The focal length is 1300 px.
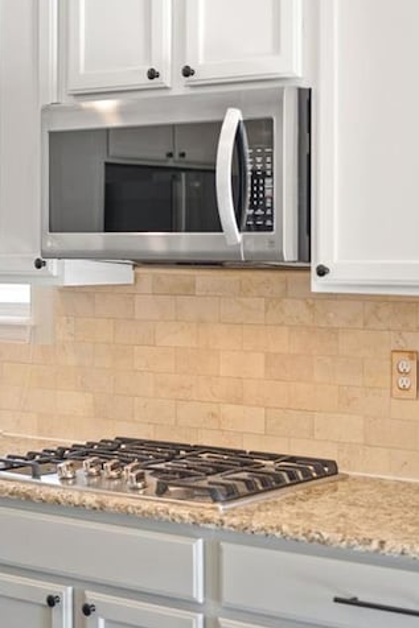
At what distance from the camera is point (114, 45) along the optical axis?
3.50 m

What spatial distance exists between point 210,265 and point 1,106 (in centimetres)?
77

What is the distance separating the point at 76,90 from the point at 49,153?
19 cm

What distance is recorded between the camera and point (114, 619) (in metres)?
3.17

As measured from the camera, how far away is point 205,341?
3.78m

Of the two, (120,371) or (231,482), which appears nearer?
(231,482)

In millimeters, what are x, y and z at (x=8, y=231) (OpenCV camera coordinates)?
(-584, -240, 3749)

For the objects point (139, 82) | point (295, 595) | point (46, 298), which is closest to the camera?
point (295, 595)

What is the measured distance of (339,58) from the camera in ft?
10.2

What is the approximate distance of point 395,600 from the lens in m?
2.73

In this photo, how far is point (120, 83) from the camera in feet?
11.4

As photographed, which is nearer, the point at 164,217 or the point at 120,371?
the point at 164,217

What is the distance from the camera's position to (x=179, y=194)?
10.8 feet

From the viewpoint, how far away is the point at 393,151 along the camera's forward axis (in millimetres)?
3036

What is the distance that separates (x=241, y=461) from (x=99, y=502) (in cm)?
49

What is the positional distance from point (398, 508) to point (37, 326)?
5.03 feet

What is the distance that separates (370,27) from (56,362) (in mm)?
1594

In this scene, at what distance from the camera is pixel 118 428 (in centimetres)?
397

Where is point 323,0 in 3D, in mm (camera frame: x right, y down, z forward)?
(274, -757, 3117)

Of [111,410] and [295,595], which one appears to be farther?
[111,410]

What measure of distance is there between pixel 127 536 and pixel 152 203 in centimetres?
85

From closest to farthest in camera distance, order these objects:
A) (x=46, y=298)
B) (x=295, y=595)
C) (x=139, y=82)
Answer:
1. (x=295, y=595)
2. (x=139, y=82)
3. (x=46, y=298)

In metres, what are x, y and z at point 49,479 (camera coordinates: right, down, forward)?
(-0.41, 0.43, 3.35)
